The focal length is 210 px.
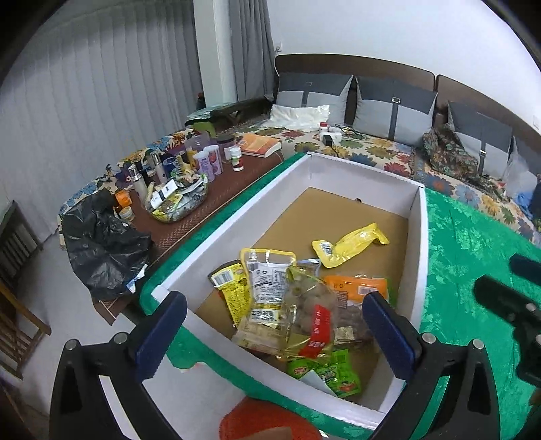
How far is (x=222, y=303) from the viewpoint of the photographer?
12.90 inches

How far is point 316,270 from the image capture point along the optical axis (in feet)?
1.210

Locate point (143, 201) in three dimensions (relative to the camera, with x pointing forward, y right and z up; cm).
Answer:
(64.5, -46.4, 10.9)

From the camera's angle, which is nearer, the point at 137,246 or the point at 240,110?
the point at 137,246

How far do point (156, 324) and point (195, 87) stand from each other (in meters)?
2.890

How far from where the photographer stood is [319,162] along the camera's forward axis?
1.686 ft

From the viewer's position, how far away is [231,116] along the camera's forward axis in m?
1.308

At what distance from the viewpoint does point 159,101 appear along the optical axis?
1740 mm

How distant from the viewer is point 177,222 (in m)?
0.615

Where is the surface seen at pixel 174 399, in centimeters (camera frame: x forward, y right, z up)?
(66.3, -46.0, -78.8)

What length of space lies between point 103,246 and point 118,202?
316 mm

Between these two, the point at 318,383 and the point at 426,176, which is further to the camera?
the point at 426,176

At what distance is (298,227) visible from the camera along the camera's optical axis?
460 millimetres

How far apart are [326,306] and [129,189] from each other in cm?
96.4

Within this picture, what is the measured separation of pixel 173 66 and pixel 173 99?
0.442 m

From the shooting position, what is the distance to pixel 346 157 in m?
0.924

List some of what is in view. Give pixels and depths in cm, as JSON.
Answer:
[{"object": "white box", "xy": [418, 257], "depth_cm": 26.9}, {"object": "yellow packet", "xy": [348, 244], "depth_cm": 39.3}]

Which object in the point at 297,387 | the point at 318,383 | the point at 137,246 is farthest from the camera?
the point at 137,246
